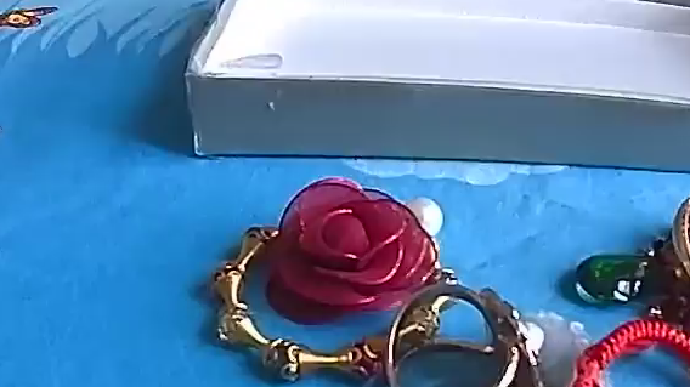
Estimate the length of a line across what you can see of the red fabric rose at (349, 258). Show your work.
True size ≈ 4.0 cm
Endpoints: (335, 178), (359, 314)
Apparent size = √((359 − 335)² + (314 − 178)²) = 138 px
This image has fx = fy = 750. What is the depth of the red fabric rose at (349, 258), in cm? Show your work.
Distance = focal length × true size ÷ apparent size = 750 × 4.0 ÷ 138 = 21.7 cm
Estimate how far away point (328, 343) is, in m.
0.204
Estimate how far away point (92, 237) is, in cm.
24.1
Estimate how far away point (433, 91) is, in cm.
25.8
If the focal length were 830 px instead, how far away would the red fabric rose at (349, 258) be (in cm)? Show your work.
Distance = focal length × true size ÷ apparent size = 830 × 4.0 ÷ 138 = 24.1 cm
